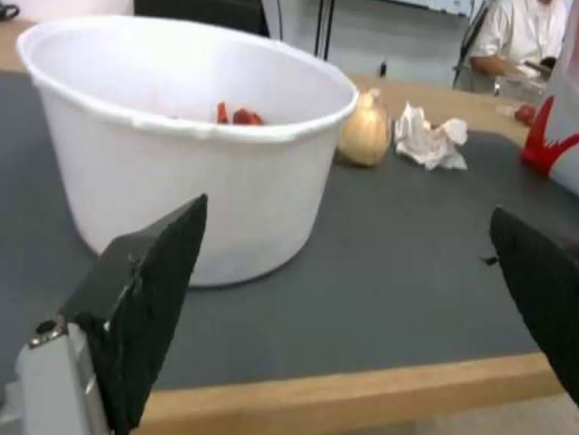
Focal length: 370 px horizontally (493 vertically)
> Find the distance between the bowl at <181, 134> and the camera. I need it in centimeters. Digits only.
17.8
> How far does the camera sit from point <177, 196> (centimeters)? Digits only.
20.1
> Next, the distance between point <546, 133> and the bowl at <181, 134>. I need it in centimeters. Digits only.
53.2
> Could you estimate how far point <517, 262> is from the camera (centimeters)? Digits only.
10.4
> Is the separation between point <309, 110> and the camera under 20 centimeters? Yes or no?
no
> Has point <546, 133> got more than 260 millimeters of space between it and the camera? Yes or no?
yes
